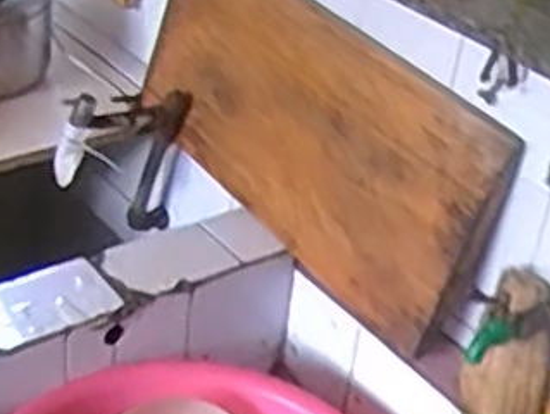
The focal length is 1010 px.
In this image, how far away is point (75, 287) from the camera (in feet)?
3.614

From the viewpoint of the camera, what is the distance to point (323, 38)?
110.9 centimetres

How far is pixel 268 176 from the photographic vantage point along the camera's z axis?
121.4 cm

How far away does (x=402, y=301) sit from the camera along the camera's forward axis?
1.053m

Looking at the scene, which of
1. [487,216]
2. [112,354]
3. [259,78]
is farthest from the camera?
[259,78]

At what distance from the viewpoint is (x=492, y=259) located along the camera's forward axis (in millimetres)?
1032

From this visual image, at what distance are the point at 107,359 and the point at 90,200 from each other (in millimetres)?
351

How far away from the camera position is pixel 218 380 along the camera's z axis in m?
1.164

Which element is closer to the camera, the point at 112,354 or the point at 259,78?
the point at 112,354

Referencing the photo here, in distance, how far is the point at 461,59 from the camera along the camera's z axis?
1.022m

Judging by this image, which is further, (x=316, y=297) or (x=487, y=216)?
(x=316, y=297)

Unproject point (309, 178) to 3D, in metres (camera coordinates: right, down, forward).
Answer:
(0.040, -0.033, 1.159)

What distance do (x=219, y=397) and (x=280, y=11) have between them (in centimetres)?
44.5

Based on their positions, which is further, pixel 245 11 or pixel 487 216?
pixel 245 11

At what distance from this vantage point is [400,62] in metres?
1.029

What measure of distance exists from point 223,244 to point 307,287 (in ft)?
0.470

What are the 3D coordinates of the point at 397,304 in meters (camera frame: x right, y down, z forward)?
(0.127, 0.101, 1.055)

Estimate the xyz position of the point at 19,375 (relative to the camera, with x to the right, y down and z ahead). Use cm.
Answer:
(-25.3, 16.6, 103.1)

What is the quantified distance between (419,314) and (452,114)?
20.9 cm

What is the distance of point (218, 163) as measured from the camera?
128.7 cm

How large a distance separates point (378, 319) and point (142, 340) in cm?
25.7

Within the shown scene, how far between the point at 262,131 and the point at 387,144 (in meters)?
0.200

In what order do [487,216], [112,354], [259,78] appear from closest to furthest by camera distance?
[487,216], [112,354], [259,78]
